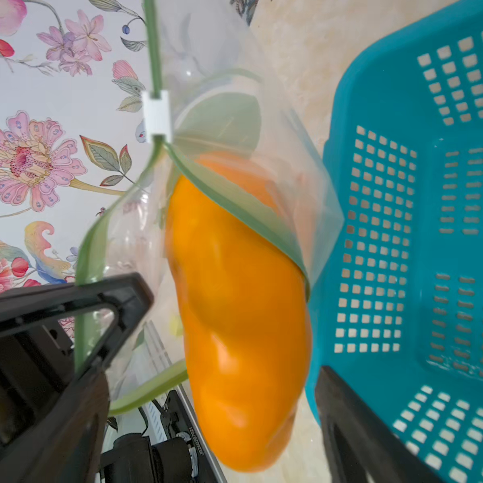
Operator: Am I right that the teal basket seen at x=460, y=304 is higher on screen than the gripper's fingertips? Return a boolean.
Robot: True
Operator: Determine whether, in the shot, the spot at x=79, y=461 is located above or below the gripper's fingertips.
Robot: Below
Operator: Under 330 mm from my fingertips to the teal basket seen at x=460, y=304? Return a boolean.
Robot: True
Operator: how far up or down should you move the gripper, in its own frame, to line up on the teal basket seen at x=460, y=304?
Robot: 56 mm down
